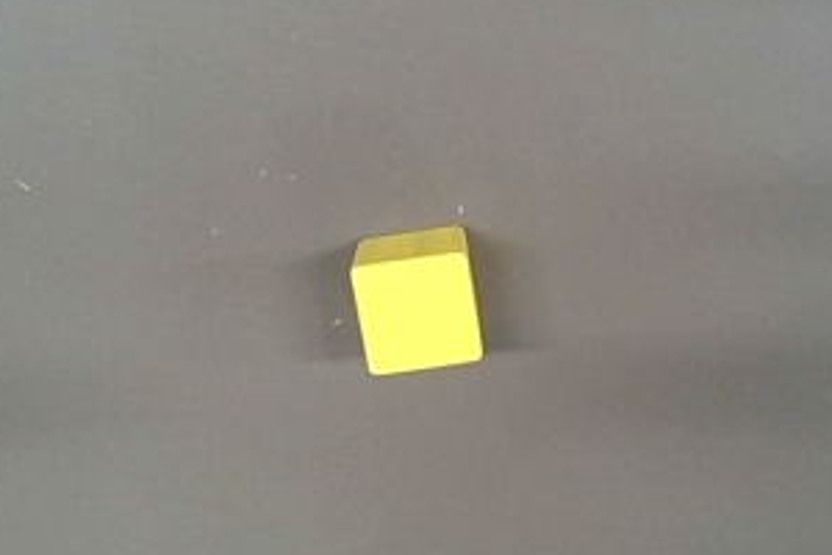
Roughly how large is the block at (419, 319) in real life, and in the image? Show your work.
Physical span ≈ 6.1 cm
Edge pixels: (406, 234), (427, 371)
Span in pixels = √((427 − 406)² + (371 − 234)²) = 139 px
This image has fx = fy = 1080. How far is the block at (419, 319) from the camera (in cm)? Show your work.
Distance = focal length × physical span / span in pixels = 1080 × 6.1 / 139 = 47.4 cm
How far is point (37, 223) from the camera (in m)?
0.497
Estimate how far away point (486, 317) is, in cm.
50.5
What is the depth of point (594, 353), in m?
0.509
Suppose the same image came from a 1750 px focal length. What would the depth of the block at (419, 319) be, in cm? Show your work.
Distance = focal length × physical span / span in pixels = 1750 × 6.1 / 139 = 76.8 cm
